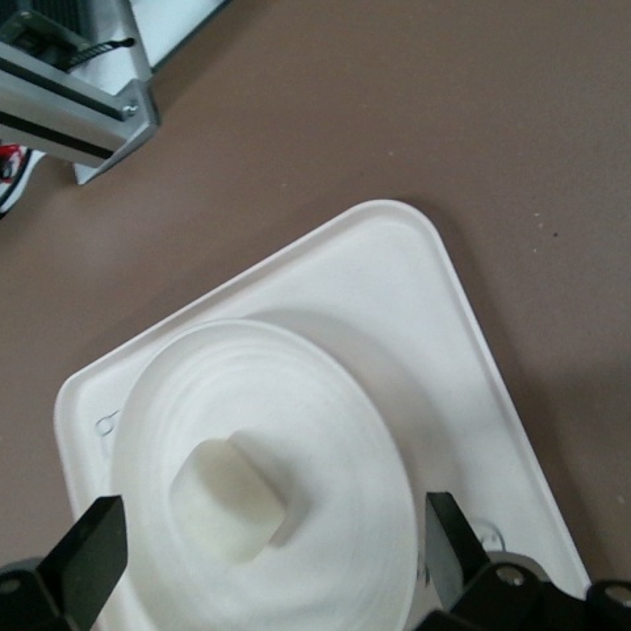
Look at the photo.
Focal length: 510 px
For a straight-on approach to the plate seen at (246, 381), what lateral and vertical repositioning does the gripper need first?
Left by 0.9 inches, up by 0.3 inches
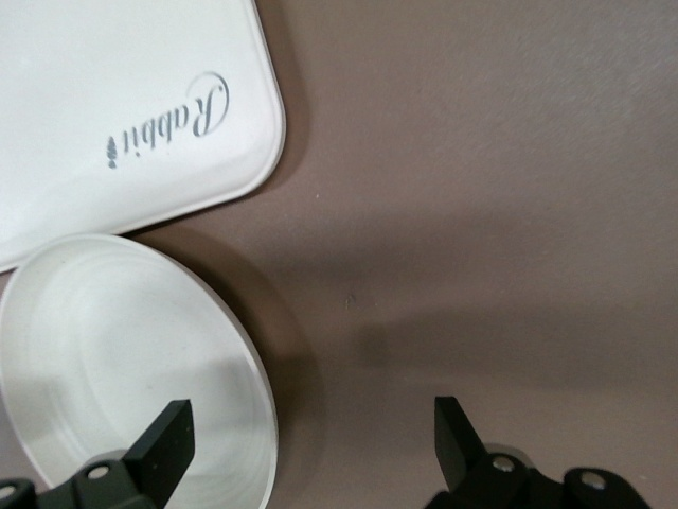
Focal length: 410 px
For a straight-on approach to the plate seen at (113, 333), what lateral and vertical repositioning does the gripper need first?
Left by 5.1 inches, up by 0.0 inches
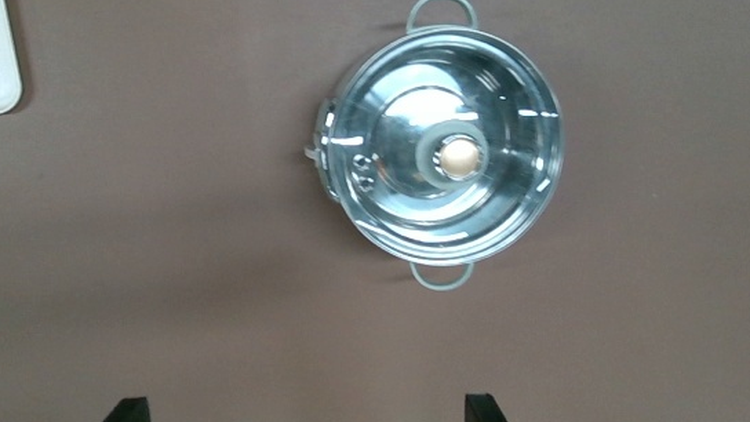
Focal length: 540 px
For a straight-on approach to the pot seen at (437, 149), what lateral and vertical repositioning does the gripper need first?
Right by 4.1 inches, up by 3.0 inches
